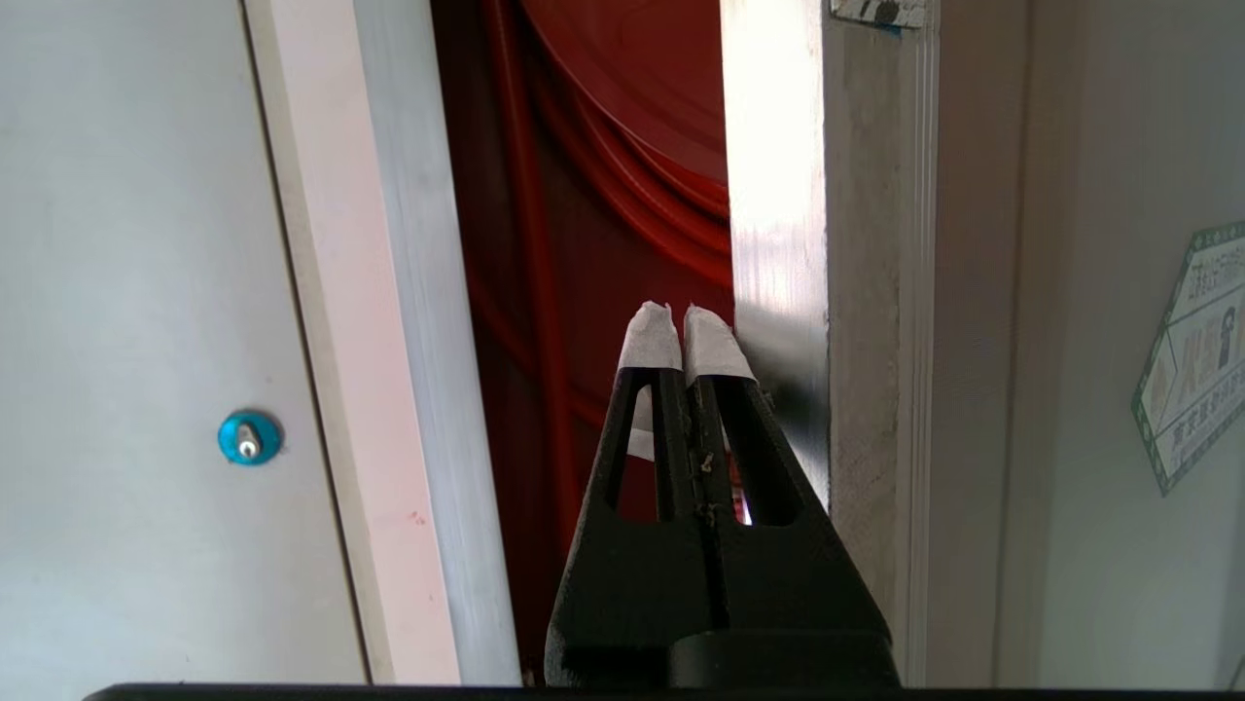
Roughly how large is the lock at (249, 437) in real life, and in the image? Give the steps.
True size ≈ 4.8 cm
Edge pixels: (249, 410), (249, 465)
Size in the image = 465 − 410 = 55 px
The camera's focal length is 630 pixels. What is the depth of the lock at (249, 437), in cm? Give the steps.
Depth = focal length × true size ÷ size in the image = 630 × 4.8 ÷ 55 = 55.0 cm
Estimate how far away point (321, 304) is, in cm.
51.9
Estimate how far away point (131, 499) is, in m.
0.531
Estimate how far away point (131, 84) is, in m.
0.488
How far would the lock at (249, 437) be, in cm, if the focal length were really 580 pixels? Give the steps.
Depth = focal length × true size ÷ size in the image = 580 × 4.8 ÷ 55 = 50.6 cm
